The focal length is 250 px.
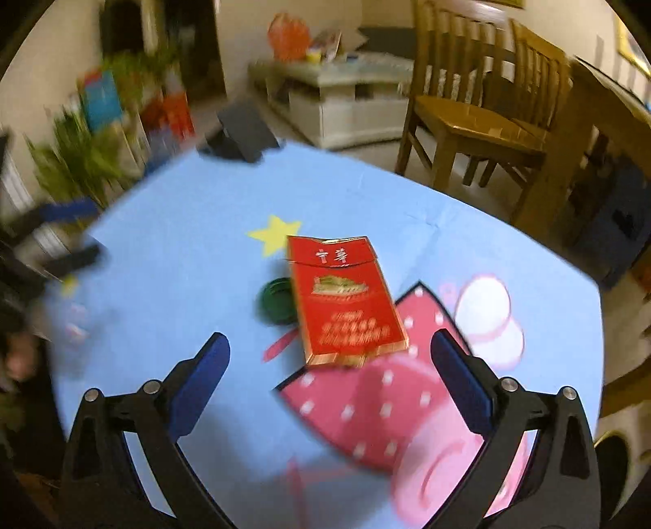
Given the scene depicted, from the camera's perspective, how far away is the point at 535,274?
0.197 metres

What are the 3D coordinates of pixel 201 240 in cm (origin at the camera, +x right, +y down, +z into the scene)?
(-13.1, -2.2, 23.3)

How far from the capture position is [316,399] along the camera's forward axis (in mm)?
143

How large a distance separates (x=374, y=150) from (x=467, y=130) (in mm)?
811

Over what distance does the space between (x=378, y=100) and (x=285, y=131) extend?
2.051 ft

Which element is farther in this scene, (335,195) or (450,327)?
(335,195)

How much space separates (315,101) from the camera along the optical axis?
1.067 metres

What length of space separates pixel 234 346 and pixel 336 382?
0.253 ft

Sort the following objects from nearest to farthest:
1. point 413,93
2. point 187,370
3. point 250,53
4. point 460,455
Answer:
point 187,370 < point 460,455 < point 413,93 < point 250,53

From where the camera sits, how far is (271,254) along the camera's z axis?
220mm

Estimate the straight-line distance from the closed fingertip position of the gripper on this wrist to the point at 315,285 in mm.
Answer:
50

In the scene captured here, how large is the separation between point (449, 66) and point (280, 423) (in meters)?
1.083

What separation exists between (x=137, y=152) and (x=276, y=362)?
1.184m

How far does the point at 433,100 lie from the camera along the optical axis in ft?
2.300

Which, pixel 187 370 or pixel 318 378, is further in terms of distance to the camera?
pixel 318 378

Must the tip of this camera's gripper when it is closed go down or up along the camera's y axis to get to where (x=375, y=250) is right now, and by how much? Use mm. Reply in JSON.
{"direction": "up", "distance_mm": 47}

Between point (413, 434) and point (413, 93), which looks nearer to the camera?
point (413, 434)

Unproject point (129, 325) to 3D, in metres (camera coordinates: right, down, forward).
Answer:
(-0.184, 0.059, 0.171)

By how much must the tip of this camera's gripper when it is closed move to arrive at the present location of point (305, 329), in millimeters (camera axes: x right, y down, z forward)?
(-15, 6, 22)

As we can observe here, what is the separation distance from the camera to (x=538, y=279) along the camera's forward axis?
0.193 m

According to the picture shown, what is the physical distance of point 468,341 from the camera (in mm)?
162

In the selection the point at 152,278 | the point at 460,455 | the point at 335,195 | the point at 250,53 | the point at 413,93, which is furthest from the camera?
the point at 250,53

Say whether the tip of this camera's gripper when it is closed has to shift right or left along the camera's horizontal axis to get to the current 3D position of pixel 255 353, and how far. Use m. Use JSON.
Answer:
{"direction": "left", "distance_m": 0.053}

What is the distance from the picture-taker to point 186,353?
161 mm

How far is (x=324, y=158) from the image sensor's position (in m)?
0.323

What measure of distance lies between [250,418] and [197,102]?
3398 mm

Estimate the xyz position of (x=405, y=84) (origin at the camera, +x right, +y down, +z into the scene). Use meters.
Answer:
(0.434, -1.003, 1.112)
